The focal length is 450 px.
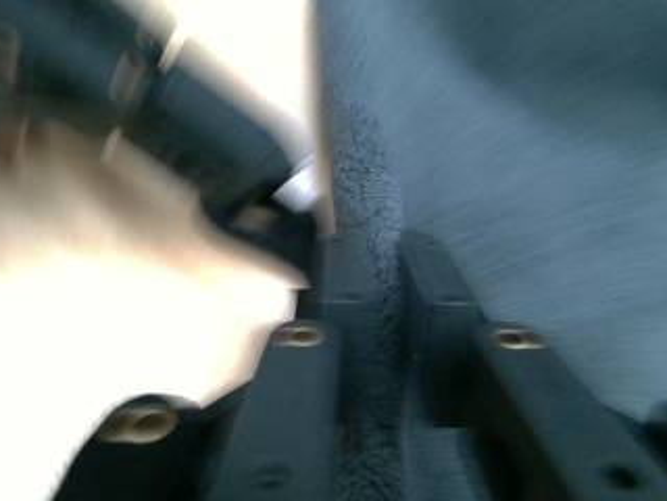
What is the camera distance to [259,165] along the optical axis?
12.0 cm

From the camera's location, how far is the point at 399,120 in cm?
16.2

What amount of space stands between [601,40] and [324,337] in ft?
0.637

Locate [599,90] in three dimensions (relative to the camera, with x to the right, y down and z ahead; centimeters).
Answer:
(11.3, -6.8, 18.8)

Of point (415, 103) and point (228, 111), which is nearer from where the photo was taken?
point (228, 111)

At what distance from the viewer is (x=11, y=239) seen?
13.4 cm

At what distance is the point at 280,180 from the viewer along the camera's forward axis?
0.126 meters

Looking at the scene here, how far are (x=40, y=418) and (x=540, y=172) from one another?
181 millimetres

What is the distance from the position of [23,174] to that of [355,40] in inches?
4.81

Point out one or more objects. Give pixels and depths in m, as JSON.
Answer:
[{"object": "dark grey fleece cloth", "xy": [576, 157], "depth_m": 0.179}]

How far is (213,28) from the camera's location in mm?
182

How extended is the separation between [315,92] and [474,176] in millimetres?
67

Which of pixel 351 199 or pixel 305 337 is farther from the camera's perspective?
pixel 351 199

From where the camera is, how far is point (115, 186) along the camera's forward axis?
0.146m

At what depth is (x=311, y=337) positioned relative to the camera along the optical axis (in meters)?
0.072

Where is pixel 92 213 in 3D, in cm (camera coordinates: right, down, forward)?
(-7.5, -1.1, 14.1)

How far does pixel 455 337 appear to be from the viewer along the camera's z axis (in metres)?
0.078
